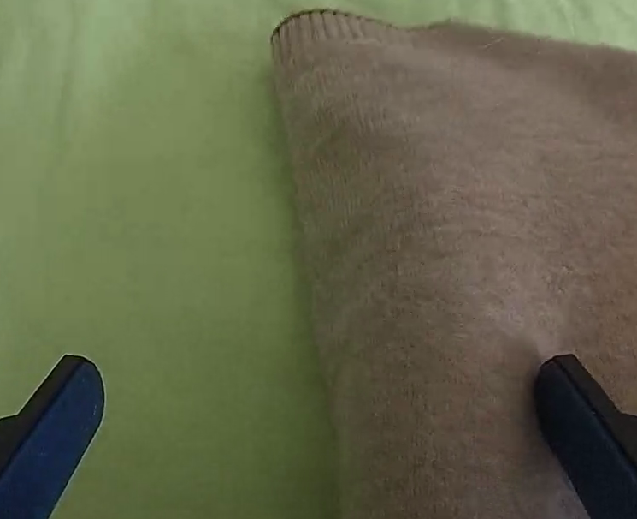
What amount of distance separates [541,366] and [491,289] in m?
0.021

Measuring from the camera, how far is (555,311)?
0.113 meters

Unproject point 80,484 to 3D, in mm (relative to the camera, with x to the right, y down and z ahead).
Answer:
(-69, 68, 135)

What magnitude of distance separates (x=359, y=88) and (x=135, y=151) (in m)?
0.088

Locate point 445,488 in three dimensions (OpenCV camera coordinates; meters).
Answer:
(0.026, 0.047, 0.099)

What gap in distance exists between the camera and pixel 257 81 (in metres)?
0.201

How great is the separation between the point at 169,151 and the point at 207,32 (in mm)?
65

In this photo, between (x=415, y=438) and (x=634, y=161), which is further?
(x=634, y=161)

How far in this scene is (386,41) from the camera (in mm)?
173

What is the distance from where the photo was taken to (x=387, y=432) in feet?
0.357

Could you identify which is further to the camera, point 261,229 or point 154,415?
point 261,229

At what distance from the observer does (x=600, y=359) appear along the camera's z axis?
107mm

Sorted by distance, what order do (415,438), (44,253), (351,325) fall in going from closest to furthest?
1. (415,438)
2. (351,325)
3. (44,253)

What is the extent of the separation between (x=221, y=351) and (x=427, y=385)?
71 millimetres

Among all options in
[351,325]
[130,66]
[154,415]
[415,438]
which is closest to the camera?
[415,438]

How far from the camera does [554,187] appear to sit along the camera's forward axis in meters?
0.131

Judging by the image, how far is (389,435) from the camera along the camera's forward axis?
109mm

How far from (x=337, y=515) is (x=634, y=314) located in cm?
9.4

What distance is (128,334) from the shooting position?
157mm

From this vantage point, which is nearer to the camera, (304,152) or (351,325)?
(351,325)

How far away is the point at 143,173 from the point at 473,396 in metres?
0.137

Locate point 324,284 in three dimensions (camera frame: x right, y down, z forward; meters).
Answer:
(0.002, 0.007, 0.138)

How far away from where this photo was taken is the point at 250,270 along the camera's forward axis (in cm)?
16.8
